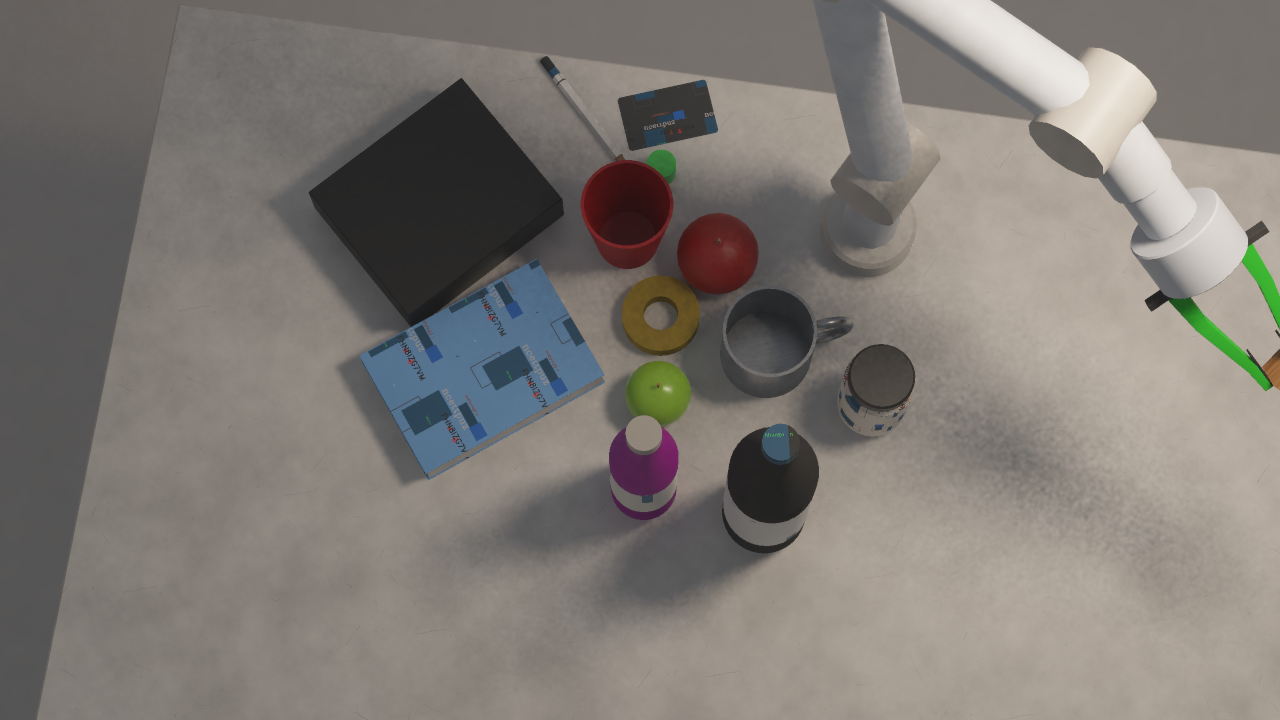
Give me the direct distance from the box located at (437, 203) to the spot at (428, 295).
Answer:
9 cm.
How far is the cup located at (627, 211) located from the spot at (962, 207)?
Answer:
31 cm.
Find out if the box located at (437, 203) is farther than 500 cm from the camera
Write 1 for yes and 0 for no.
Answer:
0
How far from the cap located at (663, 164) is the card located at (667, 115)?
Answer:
6 cm.
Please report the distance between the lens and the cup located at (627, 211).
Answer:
243 cm.
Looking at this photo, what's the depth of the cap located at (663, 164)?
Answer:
242 cm.
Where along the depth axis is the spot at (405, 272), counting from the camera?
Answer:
237 cm.
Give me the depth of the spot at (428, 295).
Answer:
236 cm.
